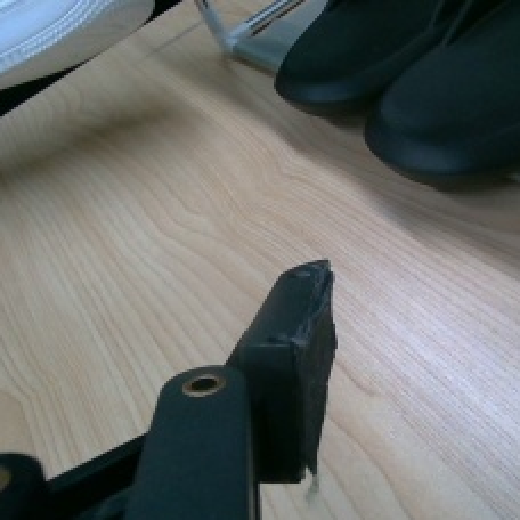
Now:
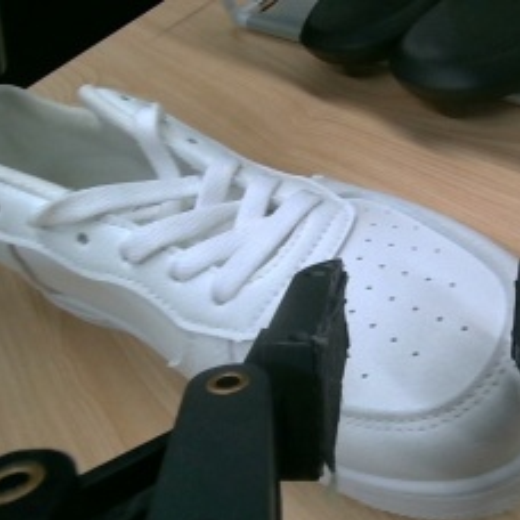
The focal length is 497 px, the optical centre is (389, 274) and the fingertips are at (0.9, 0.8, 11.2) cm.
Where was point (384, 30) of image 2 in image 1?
[364, 82]
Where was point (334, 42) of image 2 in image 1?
[307, 91]
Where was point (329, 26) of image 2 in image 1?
[306, 69]
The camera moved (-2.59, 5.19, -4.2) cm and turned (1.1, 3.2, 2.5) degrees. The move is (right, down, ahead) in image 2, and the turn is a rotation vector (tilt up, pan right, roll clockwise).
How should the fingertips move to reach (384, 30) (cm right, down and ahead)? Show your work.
In image 1: (364, 82)
Lens distortion: small
With the camera's turn undone = (364, 82) rotated by (-1.1, -3.2, -2.5) degrees = (328, 94)
Disparity in y = 94 - 30 = 64 px
Pixels from centre = 94 - 274 = -180 px
Depth = (focal length × move down - pixels from centre × move ahead) / disparity = (497 × 5.19 - (-180) × (-4.2)) / 64 = (2579.43 - 756) / 64 = 1823.43 / 64 = 28.5 cm
Right of the camera ≈ -0.3 cm
Down from the camera ≈ -14.1 cm
From the fingertips = (right, down, depth) - fingertips = (-0.3, -14.1, 28.5) - (0.9, 0.8, 11.2) = (-1.2, -14.9, 17.3) cm
Would closing now pinch that exact spot? no
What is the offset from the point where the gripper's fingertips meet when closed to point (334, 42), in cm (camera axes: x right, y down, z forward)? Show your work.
In image 1: (307, 91)
Lens distortion: small
With the camera's turn undone = (307, 91) rotated by (-1.1, -3.2, -2.5) degrees = (271, 104)
Disparity in x = 271 - 334 = -63 px
Pixels from centre = 271 - 389 = -118 px
Depth = (focal length × move right - pixels from centre × move ahead) / disparity = (497 × (-2.59) - (-118) × (-4.2)) / (-63) = (-1287.23 - 495.6) / (-63) = -1782.83 / (-63) = 28.3 cm
Right of the camera ≈ -3.2 cm
Down from the camera ≈ -13.4 cm
From the fingertips = (right, down, depth) - fingertips = (-3.2, -13.4, 28.3) - (0.9, 0.8, 11.2) = (-4.1, -14.2, 17.1) cm
Would closing now pinch that exact spot? no
